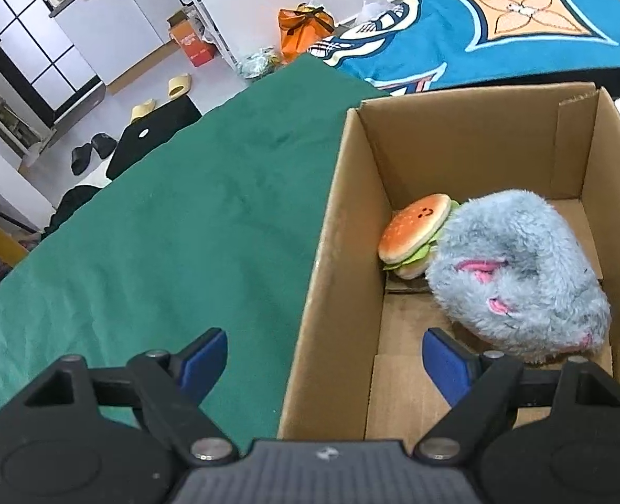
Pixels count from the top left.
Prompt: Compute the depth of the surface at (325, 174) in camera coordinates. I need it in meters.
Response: 0.356 meters

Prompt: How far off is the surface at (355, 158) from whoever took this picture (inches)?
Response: 8.4 inches

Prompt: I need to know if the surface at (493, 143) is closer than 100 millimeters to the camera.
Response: Nope

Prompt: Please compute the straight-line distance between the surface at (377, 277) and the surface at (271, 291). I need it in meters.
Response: 0.100 meters

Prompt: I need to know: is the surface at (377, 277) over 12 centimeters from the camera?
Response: Yep

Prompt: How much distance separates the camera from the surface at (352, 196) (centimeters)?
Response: 20.4 centimeters

